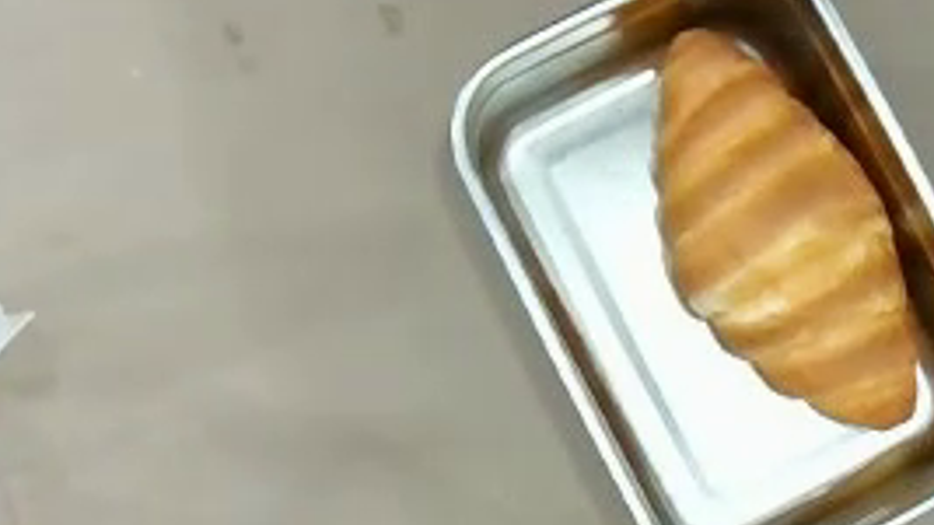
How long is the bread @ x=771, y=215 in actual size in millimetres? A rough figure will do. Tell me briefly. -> Roughly 120 millimeters.
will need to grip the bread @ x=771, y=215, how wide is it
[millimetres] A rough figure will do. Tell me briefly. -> About 68 millimeters, judging by the image.
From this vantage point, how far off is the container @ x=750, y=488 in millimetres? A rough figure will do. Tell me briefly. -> 427 millimeters or so.
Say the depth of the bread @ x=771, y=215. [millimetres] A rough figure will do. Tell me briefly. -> 390 millimeters, roughly.
